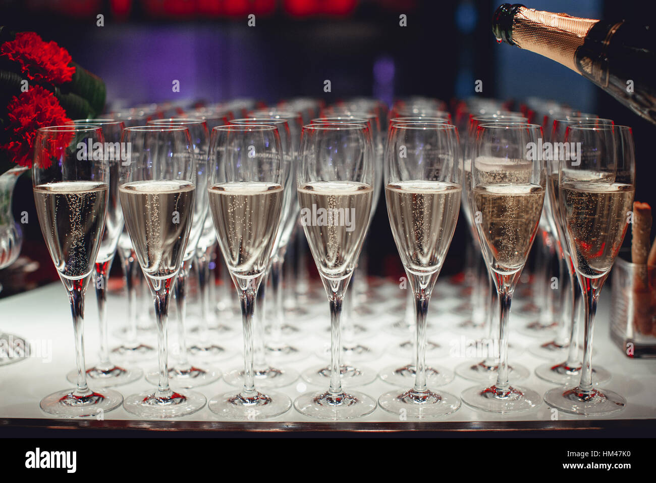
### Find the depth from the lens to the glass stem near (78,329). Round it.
0.80 m

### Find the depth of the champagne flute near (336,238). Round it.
0.77 m

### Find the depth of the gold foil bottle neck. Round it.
0.82 m

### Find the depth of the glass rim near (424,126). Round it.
0.77 m

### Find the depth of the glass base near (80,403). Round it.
0.78 m

